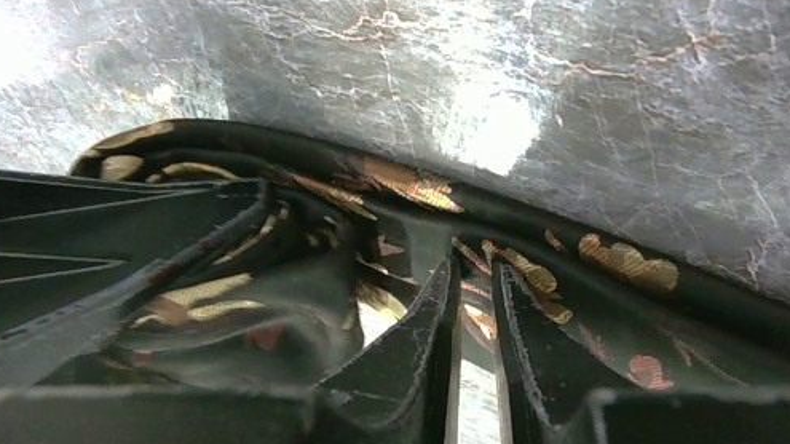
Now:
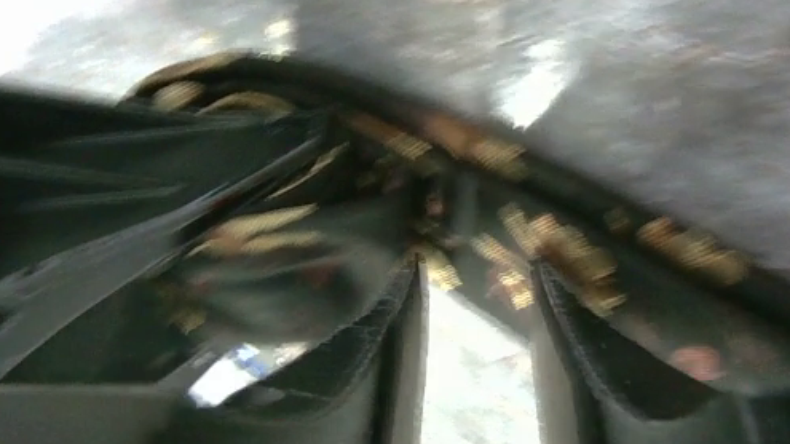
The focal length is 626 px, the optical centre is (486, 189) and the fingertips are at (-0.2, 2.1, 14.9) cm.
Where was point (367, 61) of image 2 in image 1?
[286, 104]
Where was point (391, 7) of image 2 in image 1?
[298, 50]
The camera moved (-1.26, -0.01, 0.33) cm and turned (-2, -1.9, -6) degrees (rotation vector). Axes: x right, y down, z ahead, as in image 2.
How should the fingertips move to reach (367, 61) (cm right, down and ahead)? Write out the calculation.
Same point in image 1: (286, 104)
Lens distortion: small
Without the rotation = (286, 104) rotated by (2, 1.9, 6) degrees = (319, 63)
Shift in x = 319 - 367 = -48 px
Pixels from centre = 319 - 486 = -167 px
Depth = (focal length · move right - pixels from centre · move ahead) / shift = (626 · (-1.26) - (-167) · 0.33) / (-48) = (-788.76 - (-55.11)) / (-48) = -733.65 / (-48) = 15.3 cm
Right of the camera = (x - centre x) · depth / focal length = (367 - 486) · 15.3 / 626 = -2.9 cm
Down from the camera = (y - centre y) · depth / focal length = (61 - 189) · 15.3 / 626 = -3.1 cm
From the fingertips = (right, down, depth) - fingertips = (-2.9, -3.1, 15.3) - (-0.2, 2.1, 14.9) = (-2.7, -5.2, 0.4) cm
Between the fingers? no
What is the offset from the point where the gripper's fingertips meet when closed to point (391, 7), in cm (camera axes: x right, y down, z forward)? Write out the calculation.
Same point in image 1: (298, 50)
Lens distortion: small
Without the rotation = (298, 50) rotated by (2, 1.9, 6) degrees = (335, 10)
Shift in x = 335 - 391 = -56 px
Pixels from centre = 335 - 486 = -151 px
Depth = (focal length · move right - pixels from centre · move ahead) / shift = (626 · (-1.26) - (-151) · 0.33) / (-56) = (-788.76 - (-49.83)) / (-56) = -738.93 / (-56) = 13.2 cm
Right of the camera = (x - centre x) · depth / focal length = (391 - 486) · 13.2 / 626 = -2.0 cm
Down from the camera = (y - centre y) · depth / focal length = (7 - 189) · 13.2 / 626 = -3.8 cm
From the fingertips = (right, down, depth) - fingertips = (-2.0, -3.8, 13.2) - (-0.2, 2.1, 14.9) = (-1.8, -5.9, -1.7) cm
Between the fingers? no
